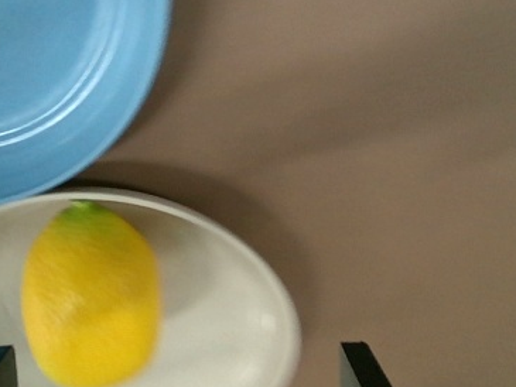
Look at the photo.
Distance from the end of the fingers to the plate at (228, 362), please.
15.7 centimeters
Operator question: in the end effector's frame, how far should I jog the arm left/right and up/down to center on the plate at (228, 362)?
1.8 centimeters right; 7.5 centimeters down
